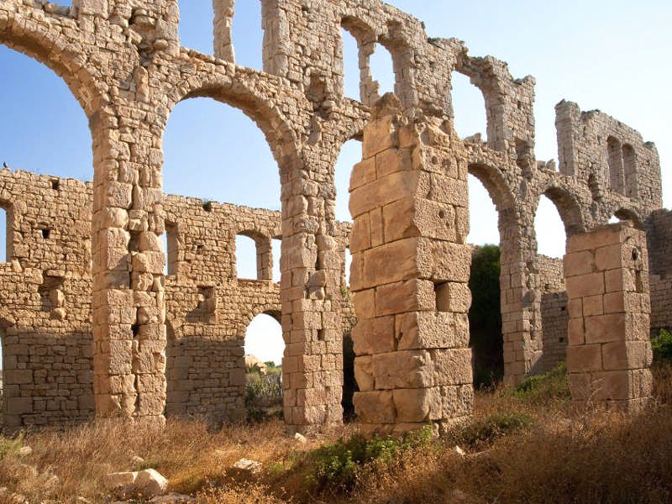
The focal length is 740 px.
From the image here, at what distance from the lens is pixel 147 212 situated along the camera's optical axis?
1154cm

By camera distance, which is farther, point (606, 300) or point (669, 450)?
point (606, 300)

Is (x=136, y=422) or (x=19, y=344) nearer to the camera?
(x=136, y=422)

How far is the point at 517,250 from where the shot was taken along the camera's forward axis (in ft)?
60.8

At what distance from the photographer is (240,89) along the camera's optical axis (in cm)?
1355

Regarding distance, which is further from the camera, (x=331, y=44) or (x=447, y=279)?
(x=331, y=44)

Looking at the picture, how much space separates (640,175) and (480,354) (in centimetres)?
872

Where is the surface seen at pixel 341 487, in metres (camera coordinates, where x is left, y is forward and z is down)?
(-0.05, 6.60, 2.10)

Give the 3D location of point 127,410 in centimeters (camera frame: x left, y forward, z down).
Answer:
(301, 1070, 229)

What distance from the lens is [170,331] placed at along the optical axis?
57.8 feet

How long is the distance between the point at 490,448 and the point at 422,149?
300 centimetres

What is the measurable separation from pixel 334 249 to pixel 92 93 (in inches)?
199

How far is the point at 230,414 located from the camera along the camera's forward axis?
18.1m

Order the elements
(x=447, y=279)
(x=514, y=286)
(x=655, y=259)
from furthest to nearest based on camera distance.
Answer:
1. (x=655, y=259)
2. (x=514, y=286)
3. (x=447, y=279)

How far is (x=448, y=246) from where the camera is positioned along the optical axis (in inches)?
301

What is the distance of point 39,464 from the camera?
26.6ft

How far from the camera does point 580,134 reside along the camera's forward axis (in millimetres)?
22078

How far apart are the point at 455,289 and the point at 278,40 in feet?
27.3

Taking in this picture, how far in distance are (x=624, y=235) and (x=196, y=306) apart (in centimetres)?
1058

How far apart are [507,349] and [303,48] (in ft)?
28.8

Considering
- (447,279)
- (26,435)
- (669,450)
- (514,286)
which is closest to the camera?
(669,450)

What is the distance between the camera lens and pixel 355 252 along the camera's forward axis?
7.93 m

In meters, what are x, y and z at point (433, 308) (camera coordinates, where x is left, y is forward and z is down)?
(-0.96, 7.36, 0.56)
